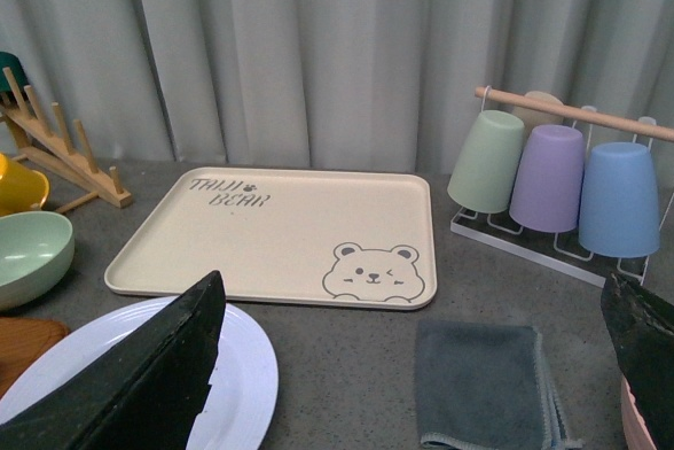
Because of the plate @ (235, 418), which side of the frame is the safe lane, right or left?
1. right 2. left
1

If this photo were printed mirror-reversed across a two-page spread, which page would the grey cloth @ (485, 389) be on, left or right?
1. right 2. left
2

